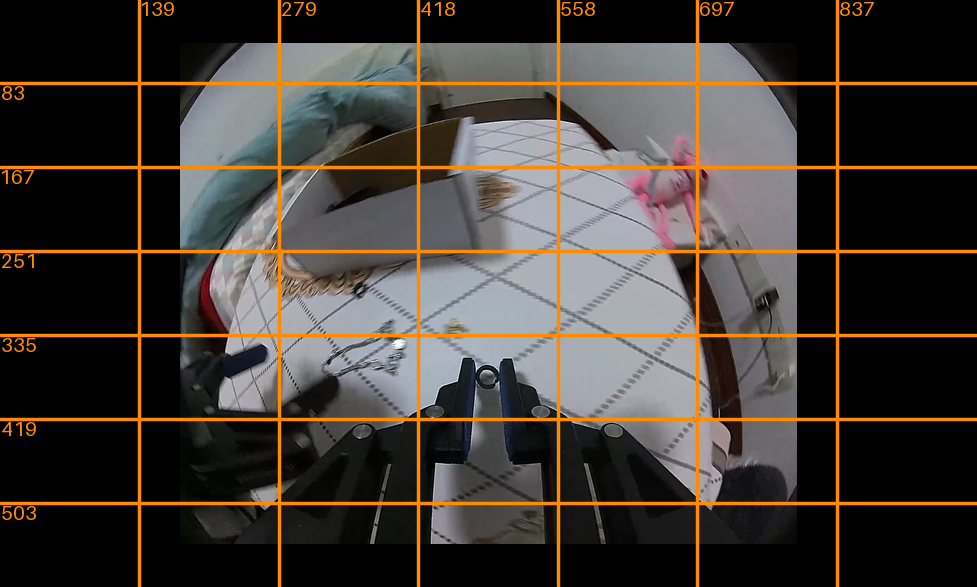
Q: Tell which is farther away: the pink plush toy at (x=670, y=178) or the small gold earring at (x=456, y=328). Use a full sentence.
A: Checking the pink plush toy at (x=670, y=178) against the small gold earring at (x=456, y=328), the farther from the camera turns out to be the pink plush toy.
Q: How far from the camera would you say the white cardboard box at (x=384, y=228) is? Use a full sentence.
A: The white cardboard box at (x=384, y=228) is at a depth of 0.152 m.
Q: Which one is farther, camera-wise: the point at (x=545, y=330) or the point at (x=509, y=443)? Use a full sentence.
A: Of the point at (x=545, y=330) and the point at (x=509, y=443), the one farther from the camera is the point at (x=545, y=330).
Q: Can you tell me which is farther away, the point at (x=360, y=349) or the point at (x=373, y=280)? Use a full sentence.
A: Out of the point at (x=360, y=349) and the point at (x=373, y=280), the one further from the camera is the point at (x=373, y=280).
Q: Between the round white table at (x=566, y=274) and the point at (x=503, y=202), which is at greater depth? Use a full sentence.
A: Of the round white table at (x=566, y=274) and the point at (x=503, y=202), the more remote from the camera is the point at (x=503, y=202).
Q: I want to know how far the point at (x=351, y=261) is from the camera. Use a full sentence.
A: The distance between the camera and the point at (x=351, y=261) comes out to 0.182 m.
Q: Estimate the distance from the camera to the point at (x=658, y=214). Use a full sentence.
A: Seen from the camera, the point at (x=658, y=214) lies at a depth of 0.492 m.
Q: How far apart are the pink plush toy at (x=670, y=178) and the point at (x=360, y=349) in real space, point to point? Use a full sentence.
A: Measured in 3D, the distance from the pink plush toy at (x=670, y=178) to the point at (x=360, y=349) is 0.773 m.
